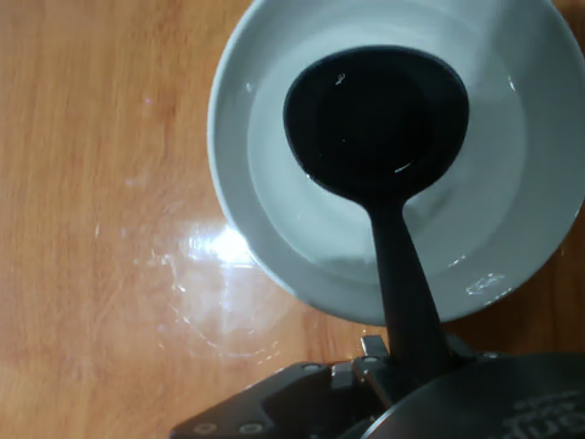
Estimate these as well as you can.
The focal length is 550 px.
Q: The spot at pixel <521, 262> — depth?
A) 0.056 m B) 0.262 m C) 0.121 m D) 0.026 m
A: B
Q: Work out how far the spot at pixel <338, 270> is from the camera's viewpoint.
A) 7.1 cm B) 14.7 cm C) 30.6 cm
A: C
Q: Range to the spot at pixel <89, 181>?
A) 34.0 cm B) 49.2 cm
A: A
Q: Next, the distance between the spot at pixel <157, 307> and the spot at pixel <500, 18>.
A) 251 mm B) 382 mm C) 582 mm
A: A
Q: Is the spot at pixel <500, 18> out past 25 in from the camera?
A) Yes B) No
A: B
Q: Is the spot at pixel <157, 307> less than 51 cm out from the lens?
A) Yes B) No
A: A
